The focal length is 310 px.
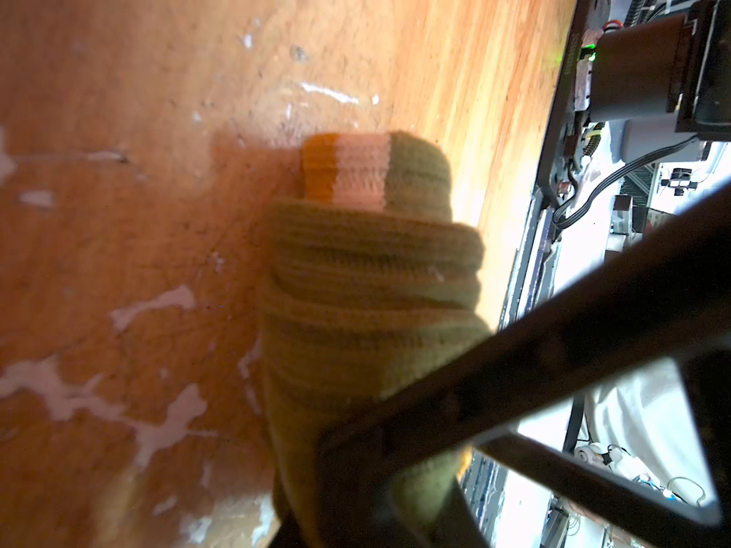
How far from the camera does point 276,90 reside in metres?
0.075

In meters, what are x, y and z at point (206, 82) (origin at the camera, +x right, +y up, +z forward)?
(-0.033, 0.038, 0.064)

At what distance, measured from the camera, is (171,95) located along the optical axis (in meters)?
0.060

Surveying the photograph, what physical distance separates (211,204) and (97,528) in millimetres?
66

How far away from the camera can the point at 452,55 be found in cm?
12.3

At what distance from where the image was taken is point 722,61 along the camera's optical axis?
0.593ft

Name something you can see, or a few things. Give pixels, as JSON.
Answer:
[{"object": "olive green sock", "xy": [368, 294]}]

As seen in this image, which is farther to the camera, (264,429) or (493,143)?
(493,143)

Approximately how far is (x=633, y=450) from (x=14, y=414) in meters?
1.132

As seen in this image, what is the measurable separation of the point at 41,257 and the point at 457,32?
0.482 feet

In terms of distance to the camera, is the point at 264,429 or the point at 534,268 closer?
the point at 264,429

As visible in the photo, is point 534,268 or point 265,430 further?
point 534,268

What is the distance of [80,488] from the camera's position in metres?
0.062

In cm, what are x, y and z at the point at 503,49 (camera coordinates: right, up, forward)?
(7.1, 10.8, 15.3)

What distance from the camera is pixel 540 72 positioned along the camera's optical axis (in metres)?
0.193

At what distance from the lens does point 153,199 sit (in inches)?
2.43

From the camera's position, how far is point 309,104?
8.2cm
